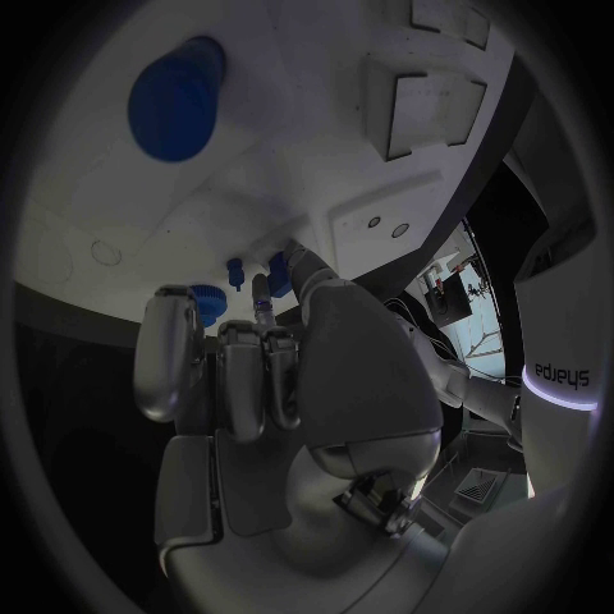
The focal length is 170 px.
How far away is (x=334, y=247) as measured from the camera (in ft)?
0.541

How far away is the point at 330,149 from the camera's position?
0.267 feet

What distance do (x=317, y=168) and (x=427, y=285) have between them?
184.5 centimetres

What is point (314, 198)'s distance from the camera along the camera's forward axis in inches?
4.38

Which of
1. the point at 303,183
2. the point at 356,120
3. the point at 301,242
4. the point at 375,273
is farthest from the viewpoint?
the point at 375,273

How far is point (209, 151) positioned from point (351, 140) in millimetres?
75

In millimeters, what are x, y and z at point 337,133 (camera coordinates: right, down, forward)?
(18, -75, 74)

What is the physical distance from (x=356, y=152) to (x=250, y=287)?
0.146m

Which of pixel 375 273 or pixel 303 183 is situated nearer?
pixel 303 183

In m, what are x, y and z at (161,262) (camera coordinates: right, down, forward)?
(-0.106, -0.026, 0.101)

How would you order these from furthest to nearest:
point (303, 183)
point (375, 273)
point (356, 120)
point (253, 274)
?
point (375, 273) > point (253, 274) > point (303, 183) > point (356, 120)

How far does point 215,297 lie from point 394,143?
17.0cm

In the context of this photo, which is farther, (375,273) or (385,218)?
(375,273)

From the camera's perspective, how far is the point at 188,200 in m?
0.075

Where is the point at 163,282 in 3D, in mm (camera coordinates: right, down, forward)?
(-120, -17, 117)

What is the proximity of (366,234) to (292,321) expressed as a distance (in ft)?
0.805

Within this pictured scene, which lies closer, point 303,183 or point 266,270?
point 303,183

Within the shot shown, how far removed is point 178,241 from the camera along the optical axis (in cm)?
9.4

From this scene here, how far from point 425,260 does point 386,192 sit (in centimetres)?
31.6

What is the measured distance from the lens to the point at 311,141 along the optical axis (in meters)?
0.075

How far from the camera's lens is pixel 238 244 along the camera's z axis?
0.405 ft

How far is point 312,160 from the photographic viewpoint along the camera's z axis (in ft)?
0.279

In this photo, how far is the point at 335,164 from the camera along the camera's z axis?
9.1 cm
